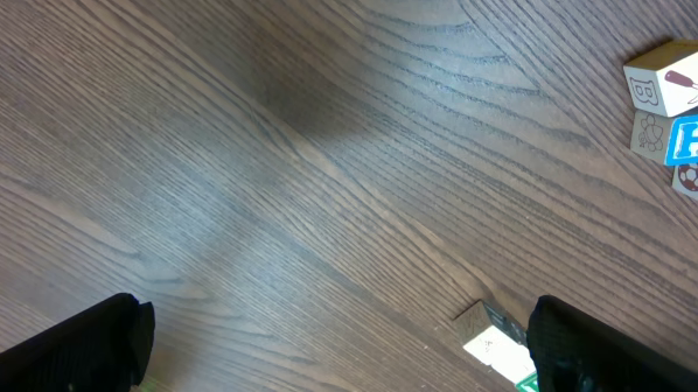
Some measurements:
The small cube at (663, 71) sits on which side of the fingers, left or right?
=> right
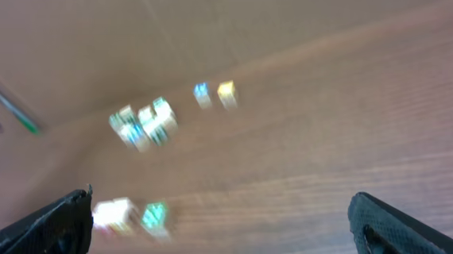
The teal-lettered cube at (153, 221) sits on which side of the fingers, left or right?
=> left
